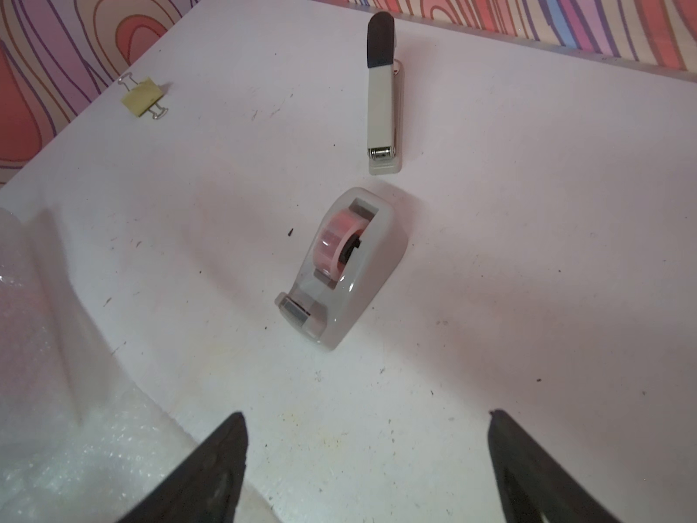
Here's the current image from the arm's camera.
Prompt: Tell me how wide the tape roll @ [341, 233] is. Measure in cm.
Response: approximately 2.5 centimetres

Prompt: How long is the tape roll @ [341, 233] in reality? Measure in cm.
Response: approximately 4.8 centimetres

Prompt: Please tell me the depth of the tape roll @ [341, 233] as seen from the camera. Measure in cm.
Response: approximately 21.2 centimetres

